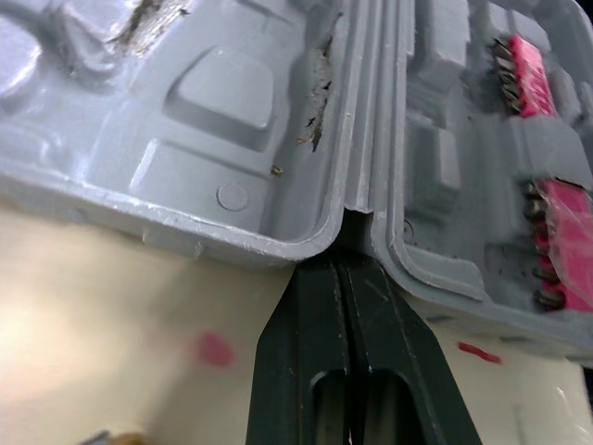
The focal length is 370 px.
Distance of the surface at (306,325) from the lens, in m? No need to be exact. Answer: About 0.06 metres
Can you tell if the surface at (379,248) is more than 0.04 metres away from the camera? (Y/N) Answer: Y
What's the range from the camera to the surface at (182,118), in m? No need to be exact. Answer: About 0.10 metres
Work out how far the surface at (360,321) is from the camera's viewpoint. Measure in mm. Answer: About 63 millimetres
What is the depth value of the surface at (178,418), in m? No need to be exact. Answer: About 0.08 metres
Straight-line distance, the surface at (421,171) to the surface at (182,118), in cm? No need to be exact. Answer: About 8 centimetres
